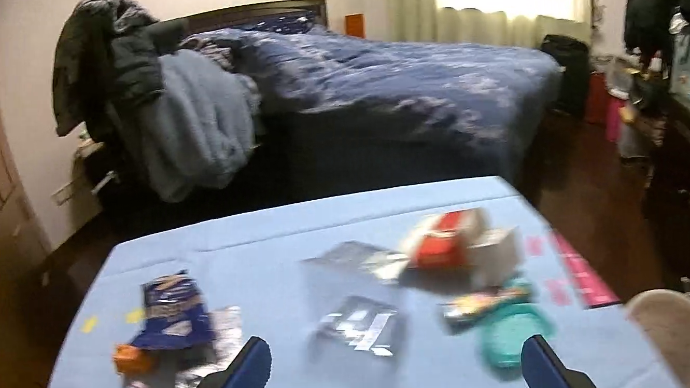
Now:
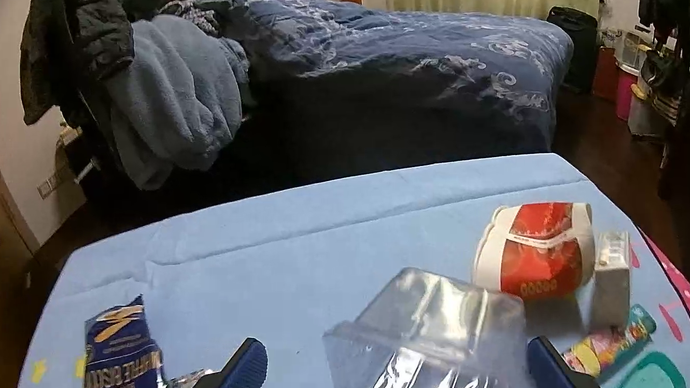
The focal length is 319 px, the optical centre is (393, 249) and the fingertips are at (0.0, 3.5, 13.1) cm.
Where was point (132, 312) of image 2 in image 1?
[180, 277]
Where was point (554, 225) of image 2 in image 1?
[457, 223]
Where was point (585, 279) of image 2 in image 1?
[470, 255]
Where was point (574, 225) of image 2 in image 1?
[461, 222]
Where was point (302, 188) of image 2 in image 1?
[298, 204]
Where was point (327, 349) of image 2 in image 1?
[306, 296]
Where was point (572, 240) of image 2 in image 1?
[462, 231]
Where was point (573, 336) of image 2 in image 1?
[467, 295]
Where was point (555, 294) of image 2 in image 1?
[449, 265]
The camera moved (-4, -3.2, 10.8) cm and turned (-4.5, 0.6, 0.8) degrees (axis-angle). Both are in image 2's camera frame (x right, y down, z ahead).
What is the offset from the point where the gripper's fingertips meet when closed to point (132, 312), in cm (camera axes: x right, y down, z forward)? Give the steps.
Same point in image 1: (180, 277)
Lens distortion: too large to triangulate
Estimated depth ≈ 15.1 cm
Right of the camera ≈ -16.9 cm
Down from the camera ≈ 4.0 cm
Offset = (right, down, depth) - fingertips = (-16.9, 4.0, 15.1) - (0.0, 3.5, 13.1) = (-16.9, 0.5, 2.0) cm
Would the fingertips close on that exact spot? no
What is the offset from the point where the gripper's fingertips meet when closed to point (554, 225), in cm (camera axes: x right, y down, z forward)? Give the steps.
Same point in image 1: (457, 223)
Lens distortion: too large to triangulate
Estimated depth ≈ 16.6 cm
Right of the camera ≈ 9.2 cm
Down from the camera ≈ -1.4 cm
Offset = (right, down, depth) - fingertips = (9.2, -1.4, 16.6) - (0.0, 3.5, 13.1) = (9.2, -4.9, 3.5) cm
Would the fingertips close on that exact spot? no
